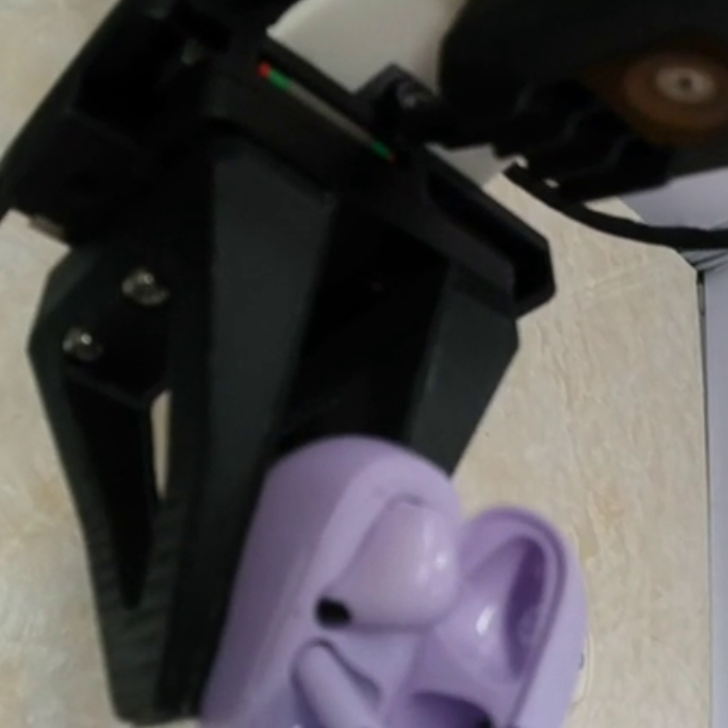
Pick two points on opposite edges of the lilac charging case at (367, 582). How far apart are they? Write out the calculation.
Physical size ≈ 4.4 cm
Edge pixels: (237, 582), (580, 582)
Apparent size = 580 − 237 = 343 px
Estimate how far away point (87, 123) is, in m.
0.128
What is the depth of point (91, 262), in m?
0.140
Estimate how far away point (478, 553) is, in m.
0.110
